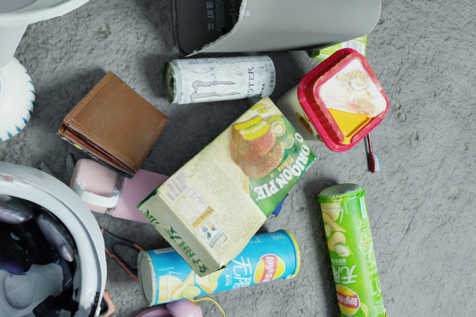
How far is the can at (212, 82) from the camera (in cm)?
60.9
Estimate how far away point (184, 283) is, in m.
0.562
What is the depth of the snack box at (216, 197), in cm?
56.2
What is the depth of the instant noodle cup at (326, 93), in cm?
63.5
